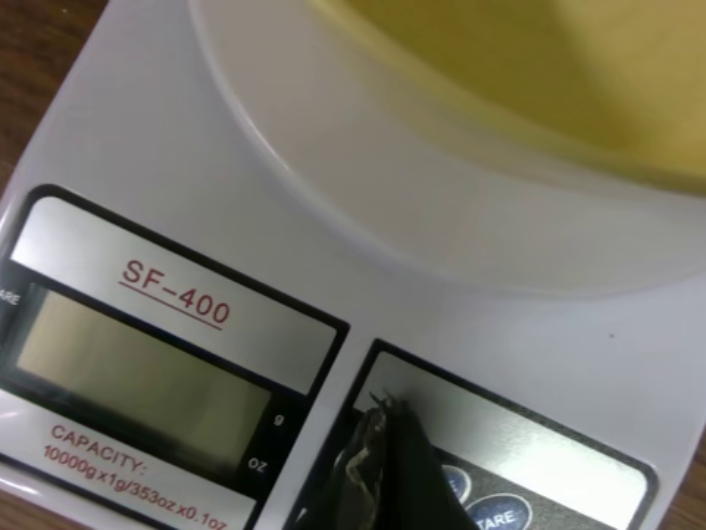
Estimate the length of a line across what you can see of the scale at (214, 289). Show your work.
Physical span ~ 15.3 cm
Opposite edges: (8, 187), (685, 470)
Span in the image = sqrt((685 - 8)**2 + (470 - 187)**2) = 734 px
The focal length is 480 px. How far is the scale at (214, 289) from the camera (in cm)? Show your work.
Depth = focal length * physical span / span in the image = 480 * 15.3 / 734 = 10.0 cm
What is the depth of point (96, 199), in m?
0.095
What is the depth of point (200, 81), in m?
0.096
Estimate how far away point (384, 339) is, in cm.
9.8
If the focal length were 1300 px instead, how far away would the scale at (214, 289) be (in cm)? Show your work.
Depth = focal length * physical span / span in the image = 1300 * 15.3 / 734 = 27.1 cm
